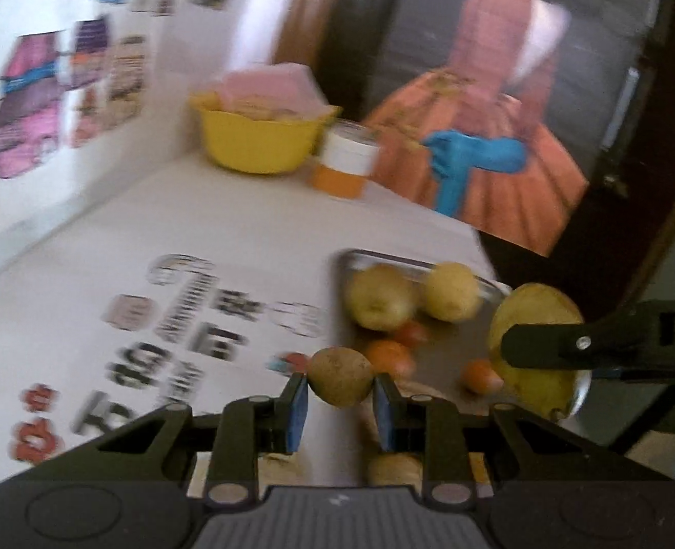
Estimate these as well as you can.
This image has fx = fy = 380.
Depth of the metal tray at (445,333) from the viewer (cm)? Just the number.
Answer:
34.5
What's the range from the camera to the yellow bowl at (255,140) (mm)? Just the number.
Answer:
471
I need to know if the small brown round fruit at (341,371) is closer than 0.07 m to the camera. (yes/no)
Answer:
No.
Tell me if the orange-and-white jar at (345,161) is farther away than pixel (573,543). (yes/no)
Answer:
Yes.
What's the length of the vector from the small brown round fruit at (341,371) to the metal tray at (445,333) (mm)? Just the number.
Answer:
222
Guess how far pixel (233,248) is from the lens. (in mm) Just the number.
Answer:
364
